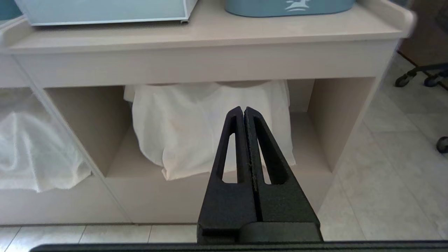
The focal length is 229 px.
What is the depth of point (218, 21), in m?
0.54
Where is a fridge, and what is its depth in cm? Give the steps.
Location: (105, 10)
Edges: (23, 13), (190, 13)
Span in the image = 190 - 23 = 167 px
Real span: about 38.0 cm
Distance from the camera = focal length * real span / span in the image = 229 * 38.0 / 167 = 52.1 cm
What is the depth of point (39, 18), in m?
0.52
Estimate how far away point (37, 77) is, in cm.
54.0
